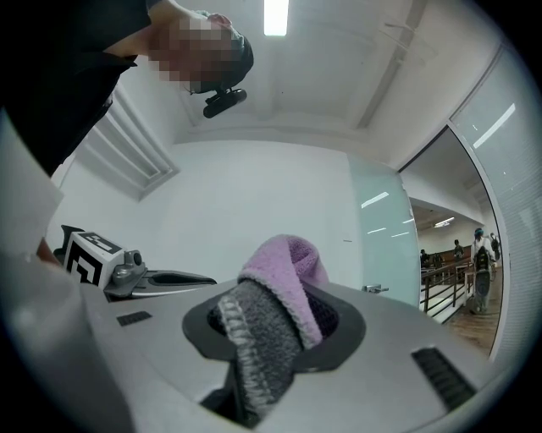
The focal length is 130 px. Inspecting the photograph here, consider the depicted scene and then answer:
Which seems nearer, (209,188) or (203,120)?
(209,188)

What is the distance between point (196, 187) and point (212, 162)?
331 mm

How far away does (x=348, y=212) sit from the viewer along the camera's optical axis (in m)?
1.089

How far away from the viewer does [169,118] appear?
128.9 cm

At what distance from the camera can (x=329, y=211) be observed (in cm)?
109.7

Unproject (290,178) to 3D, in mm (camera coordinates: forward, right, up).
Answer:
(1200, 173, 352)

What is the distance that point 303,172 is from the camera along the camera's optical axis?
4.026 feet

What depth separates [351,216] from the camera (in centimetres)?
107.7

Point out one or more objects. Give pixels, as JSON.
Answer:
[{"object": "cloth", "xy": [279, 304]}]

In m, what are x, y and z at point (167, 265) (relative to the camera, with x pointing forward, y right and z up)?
(0.904, -0.943, -0.447)

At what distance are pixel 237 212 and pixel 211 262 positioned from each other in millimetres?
470

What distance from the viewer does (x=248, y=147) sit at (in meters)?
1.347

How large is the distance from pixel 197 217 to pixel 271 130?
151.6cm

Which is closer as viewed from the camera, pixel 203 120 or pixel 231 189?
pixel 231 189

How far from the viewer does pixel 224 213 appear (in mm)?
1079

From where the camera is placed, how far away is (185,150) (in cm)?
139.4

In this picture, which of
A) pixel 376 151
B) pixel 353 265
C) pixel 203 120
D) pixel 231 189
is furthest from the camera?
pixel 203 120

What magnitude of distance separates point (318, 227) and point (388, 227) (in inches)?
29.44
